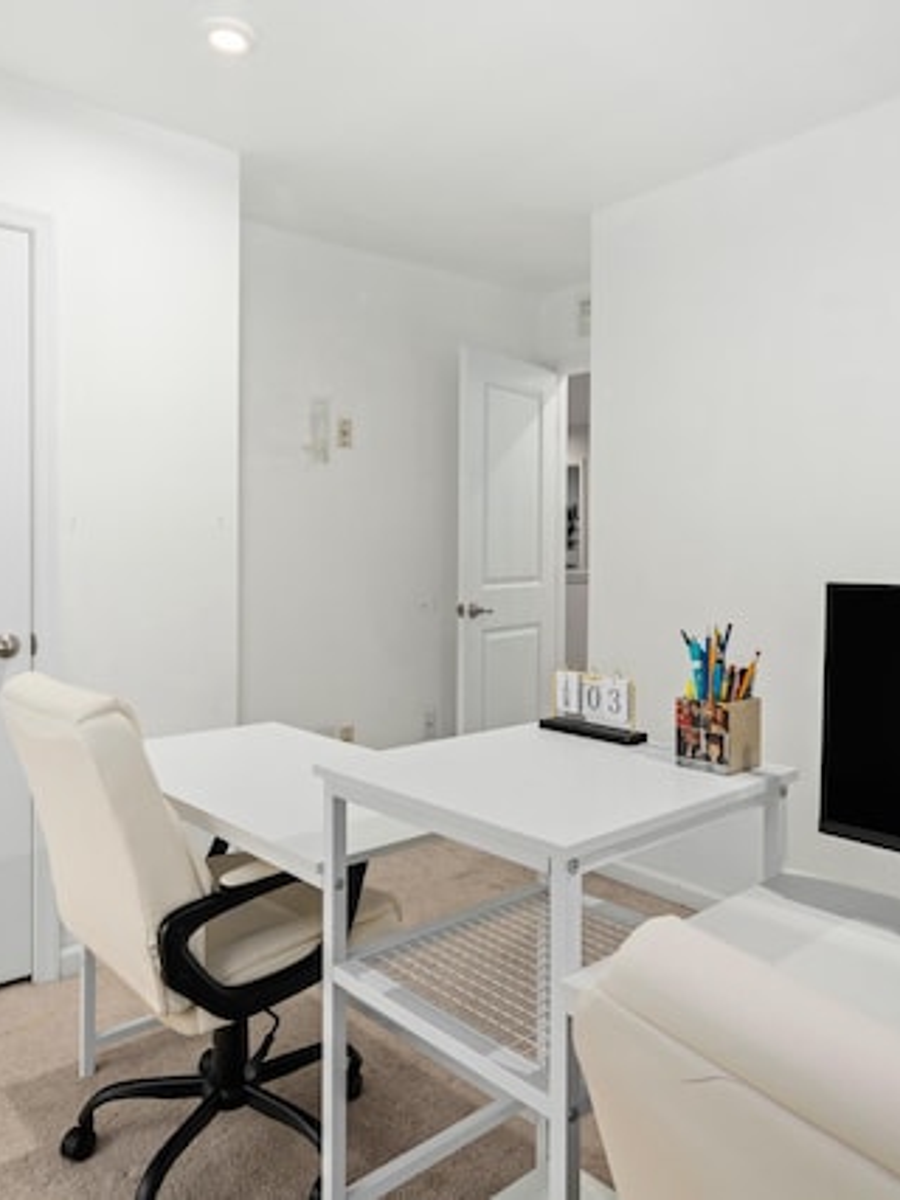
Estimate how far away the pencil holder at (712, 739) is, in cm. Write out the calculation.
Edge pixels: (674, 735), (762, 735)
Physical span ≈ 14.3 cm
Apparent span = 762 - 674 = 88 px
Focal length ≈ 920 px
Depth = focal length × physical span / apparent span = 920 × 14.3 / 88 = 149.5 cm
